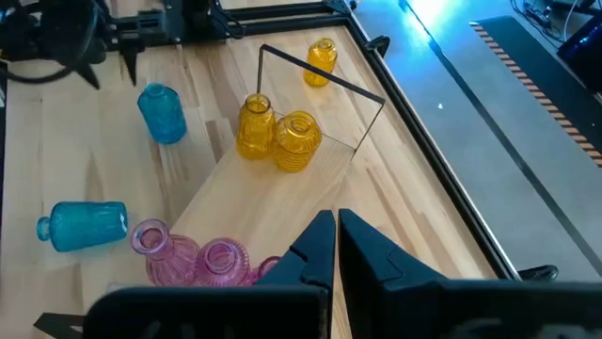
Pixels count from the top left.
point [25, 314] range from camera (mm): 398
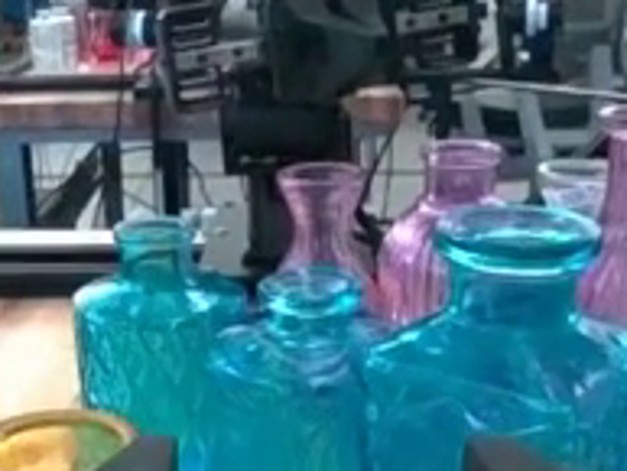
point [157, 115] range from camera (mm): 1767
